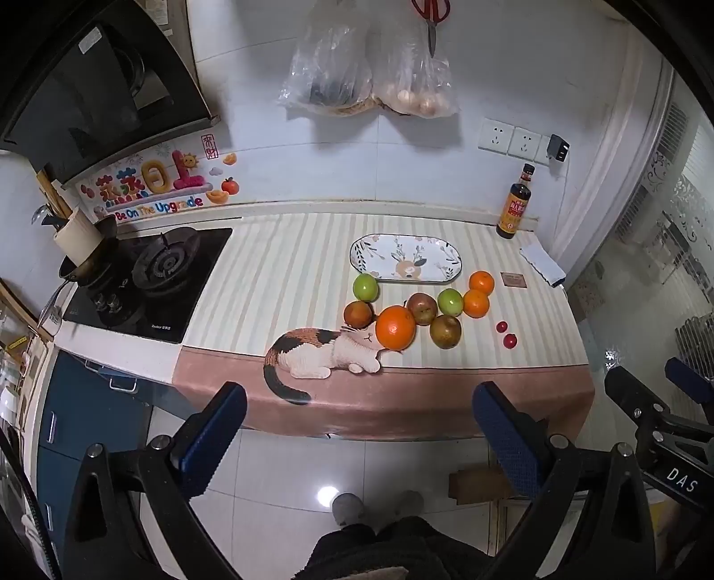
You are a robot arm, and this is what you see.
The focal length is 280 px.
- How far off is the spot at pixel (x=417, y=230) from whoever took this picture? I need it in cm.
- 75.2 centimeters
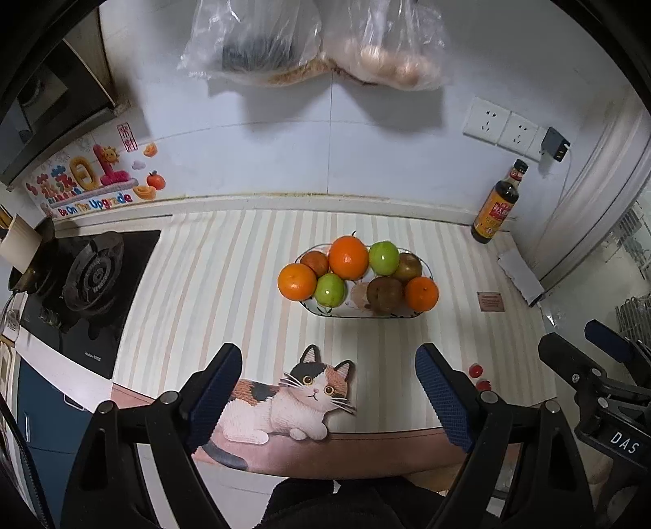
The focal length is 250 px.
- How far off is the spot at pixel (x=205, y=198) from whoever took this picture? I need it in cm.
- 55.8 centimeters
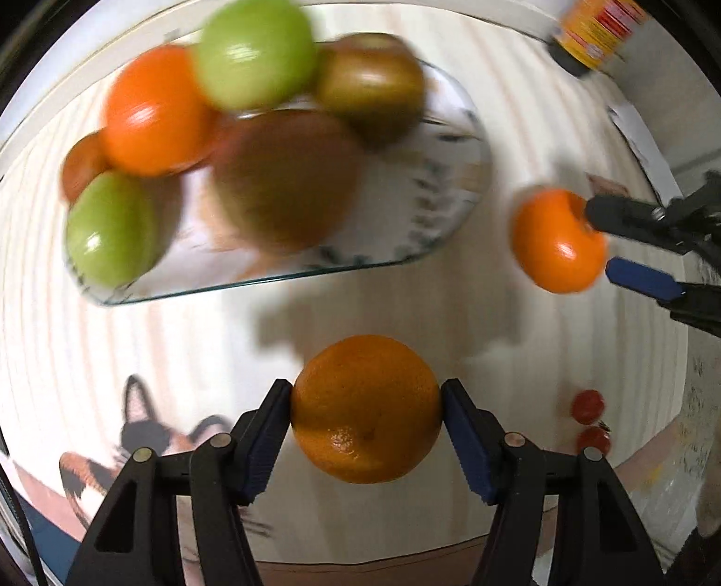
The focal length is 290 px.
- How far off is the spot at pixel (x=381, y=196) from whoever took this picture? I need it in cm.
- 15.3 centimeters
